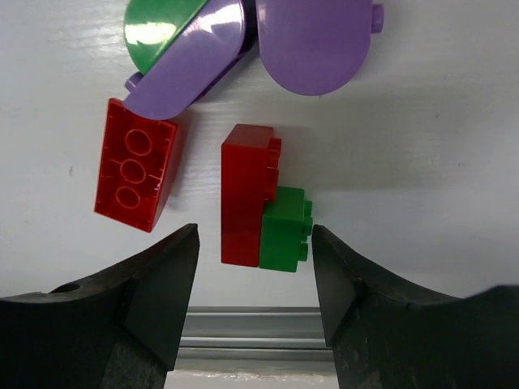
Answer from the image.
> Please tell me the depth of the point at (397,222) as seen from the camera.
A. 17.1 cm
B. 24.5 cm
A
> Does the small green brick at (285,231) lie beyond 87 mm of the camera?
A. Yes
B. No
A
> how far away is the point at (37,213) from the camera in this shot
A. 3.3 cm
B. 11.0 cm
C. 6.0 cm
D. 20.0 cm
D
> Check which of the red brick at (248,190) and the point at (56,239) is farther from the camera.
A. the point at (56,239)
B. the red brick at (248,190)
A
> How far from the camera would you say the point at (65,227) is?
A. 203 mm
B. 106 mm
A
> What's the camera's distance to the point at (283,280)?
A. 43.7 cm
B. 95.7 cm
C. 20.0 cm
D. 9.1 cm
C
